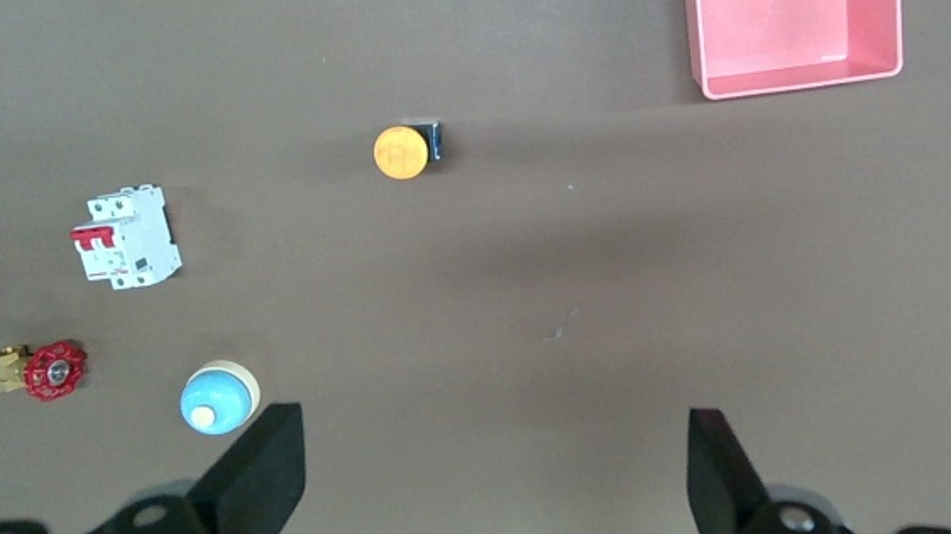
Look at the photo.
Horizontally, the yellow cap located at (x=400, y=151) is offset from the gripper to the left.
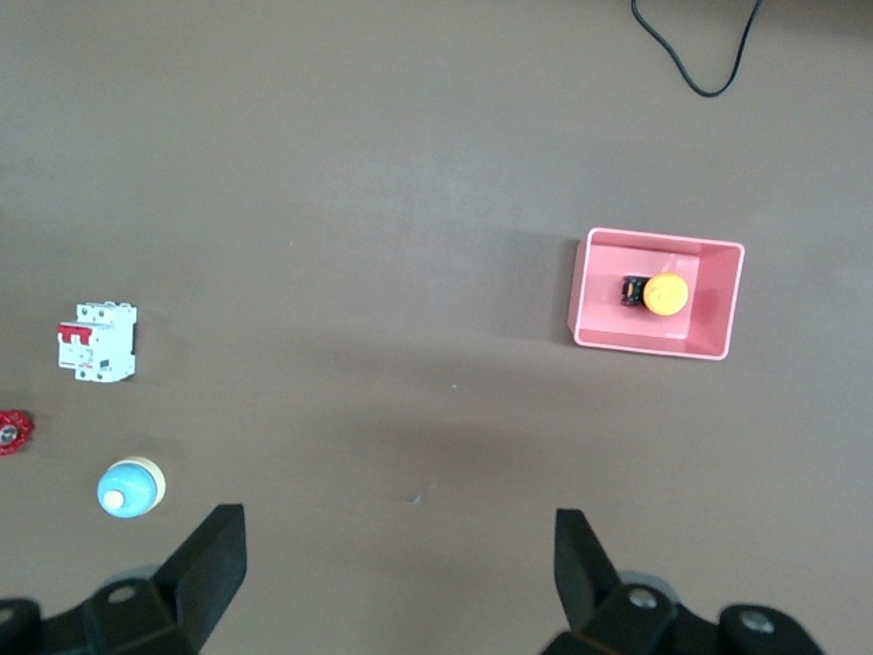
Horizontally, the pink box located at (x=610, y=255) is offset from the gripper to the right.
